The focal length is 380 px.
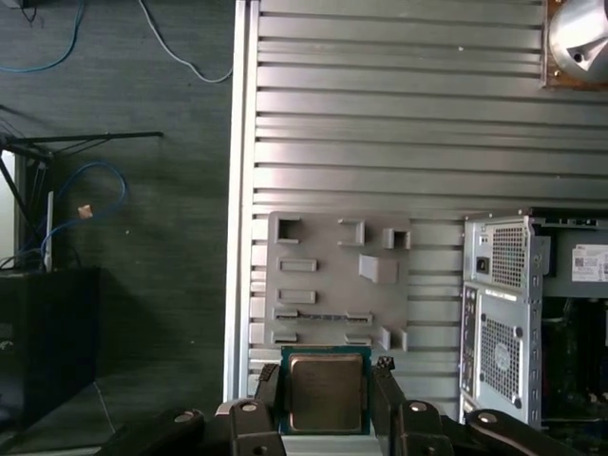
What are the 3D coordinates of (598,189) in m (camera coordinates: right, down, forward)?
(0.475, -0.070, 0.597)

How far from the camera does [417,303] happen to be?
23.12 inches

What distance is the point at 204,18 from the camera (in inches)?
56.52

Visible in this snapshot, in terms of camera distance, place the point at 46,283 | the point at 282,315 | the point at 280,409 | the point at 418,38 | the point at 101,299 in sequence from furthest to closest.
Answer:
the point at 101,299
the point at 46,283
the point at 418,38
the point at 282,315
the point at 280,409

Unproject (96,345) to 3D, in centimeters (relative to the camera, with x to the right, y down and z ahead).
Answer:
(-77.0, 41.8, 139.2)

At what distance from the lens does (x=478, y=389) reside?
52.5 centimetres

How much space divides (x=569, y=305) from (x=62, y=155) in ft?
5.354

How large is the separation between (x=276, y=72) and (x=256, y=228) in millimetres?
247

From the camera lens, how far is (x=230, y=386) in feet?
1.898

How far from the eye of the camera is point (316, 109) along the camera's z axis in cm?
59.0

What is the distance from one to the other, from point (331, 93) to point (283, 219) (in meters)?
0.217

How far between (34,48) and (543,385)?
6.245 feet

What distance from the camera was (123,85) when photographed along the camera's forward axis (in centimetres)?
143.6

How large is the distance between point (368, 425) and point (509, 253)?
15.95 inches

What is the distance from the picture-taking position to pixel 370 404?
146 mm

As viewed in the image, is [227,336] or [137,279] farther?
[137,279]

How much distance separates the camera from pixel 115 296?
55.46 inches

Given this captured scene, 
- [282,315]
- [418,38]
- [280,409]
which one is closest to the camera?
[280,409]

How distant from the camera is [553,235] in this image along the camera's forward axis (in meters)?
0.425

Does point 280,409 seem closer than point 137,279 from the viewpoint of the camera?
Yes

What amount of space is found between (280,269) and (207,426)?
0.462 meters

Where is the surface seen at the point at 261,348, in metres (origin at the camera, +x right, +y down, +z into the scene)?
(-0.063, 0.178, 0.582)

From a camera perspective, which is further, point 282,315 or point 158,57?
point 158,57
